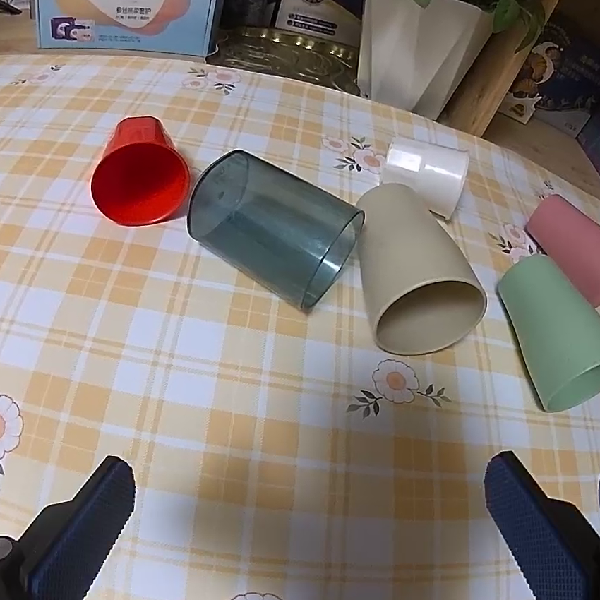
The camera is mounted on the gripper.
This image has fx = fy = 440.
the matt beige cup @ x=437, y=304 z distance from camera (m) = 0.288
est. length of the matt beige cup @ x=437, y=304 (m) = 0.116
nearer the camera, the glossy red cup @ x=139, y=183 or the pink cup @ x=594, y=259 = glossy red cup
